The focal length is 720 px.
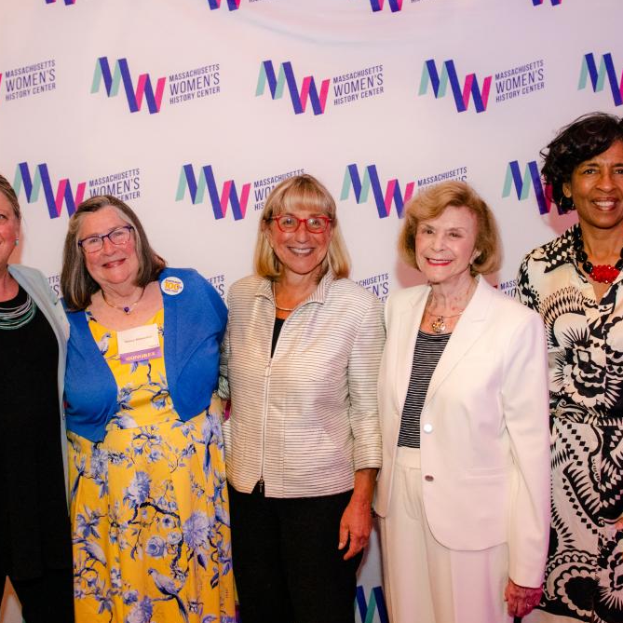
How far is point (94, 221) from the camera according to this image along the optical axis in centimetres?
227

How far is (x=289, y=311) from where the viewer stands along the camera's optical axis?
226 centimetres

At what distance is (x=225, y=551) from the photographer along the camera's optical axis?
2.34m

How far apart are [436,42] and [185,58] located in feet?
3.47

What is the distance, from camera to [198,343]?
228 centimetres

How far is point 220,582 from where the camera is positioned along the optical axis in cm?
234

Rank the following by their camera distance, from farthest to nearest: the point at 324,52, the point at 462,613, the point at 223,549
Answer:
the point at 324,52 > the point at 223,549 > the point at 462,613

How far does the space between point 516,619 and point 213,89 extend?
234 cm

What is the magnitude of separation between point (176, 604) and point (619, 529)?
138cm

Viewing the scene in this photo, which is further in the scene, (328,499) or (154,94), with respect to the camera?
(154,94)

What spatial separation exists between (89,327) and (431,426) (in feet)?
3.68

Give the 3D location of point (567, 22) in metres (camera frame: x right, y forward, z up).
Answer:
(1.07, 3.01, 1.21)

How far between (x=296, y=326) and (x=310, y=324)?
4 cm

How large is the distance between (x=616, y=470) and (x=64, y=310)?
1793mm

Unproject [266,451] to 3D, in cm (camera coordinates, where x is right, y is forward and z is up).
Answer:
(-14, 216, -42)

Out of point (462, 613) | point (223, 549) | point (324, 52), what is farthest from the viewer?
point (324, 52)

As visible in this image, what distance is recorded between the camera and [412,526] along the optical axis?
2.05 meters

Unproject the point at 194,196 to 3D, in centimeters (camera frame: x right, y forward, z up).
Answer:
(-51, 311, 50)

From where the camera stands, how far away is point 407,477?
2.05 meters

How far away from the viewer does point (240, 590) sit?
2273 mm

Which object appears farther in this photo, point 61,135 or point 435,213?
point 61,135

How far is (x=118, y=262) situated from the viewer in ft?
7.50

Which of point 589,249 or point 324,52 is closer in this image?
point 589,249
